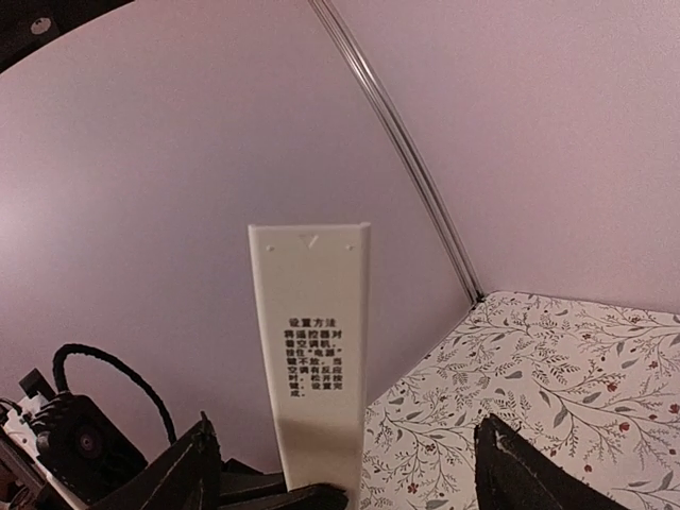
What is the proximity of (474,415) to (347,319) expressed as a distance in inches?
20.79

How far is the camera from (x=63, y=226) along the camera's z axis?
483mm

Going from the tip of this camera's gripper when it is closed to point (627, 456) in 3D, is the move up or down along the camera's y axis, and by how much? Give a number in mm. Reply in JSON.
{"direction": "down", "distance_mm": 192}

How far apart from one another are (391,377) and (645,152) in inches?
25.44

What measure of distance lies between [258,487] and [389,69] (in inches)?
29.05

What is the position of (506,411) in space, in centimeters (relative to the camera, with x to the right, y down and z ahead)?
(25.1, 24.3, 48.0)

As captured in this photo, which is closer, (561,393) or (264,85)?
(561,393)

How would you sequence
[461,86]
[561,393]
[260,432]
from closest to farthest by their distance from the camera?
[561,393] → [461,86] → [260,432]

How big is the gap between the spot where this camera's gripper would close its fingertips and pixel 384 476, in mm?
499

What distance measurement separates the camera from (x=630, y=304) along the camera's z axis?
494mm

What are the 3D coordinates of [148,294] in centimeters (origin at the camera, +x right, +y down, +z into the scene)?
(-32.9, 7.2, 55.4)

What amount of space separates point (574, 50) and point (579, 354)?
0.460m

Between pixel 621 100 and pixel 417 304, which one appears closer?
pixel 621 100

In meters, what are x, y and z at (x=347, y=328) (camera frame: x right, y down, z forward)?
(0.002, 0.020, 0.092)

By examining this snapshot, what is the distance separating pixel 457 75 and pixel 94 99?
2.099 feet

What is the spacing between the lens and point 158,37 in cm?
53.7

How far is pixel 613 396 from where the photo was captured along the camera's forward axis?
378 millimetres

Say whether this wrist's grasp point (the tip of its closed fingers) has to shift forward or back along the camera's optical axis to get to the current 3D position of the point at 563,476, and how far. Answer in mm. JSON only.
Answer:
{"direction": "back", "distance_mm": 37}

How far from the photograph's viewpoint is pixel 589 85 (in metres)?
0.383

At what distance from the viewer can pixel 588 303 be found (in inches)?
22.45

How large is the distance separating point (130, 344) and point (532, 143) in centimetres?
75.6

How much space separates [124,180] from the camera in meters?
0.530

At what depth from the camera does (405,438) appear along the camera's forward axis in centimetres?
54.6

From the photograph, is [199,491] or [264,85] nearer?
[199,491]

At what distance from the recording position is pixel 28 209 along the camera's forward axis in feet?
1.476

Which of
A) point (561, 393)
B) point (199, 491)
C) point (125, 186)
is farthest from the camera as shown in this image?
point (125, 186)

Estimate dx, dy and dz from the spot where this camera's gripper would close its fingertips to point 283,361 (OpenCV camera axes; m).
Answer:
(-0.017, -0.022, 0.003)
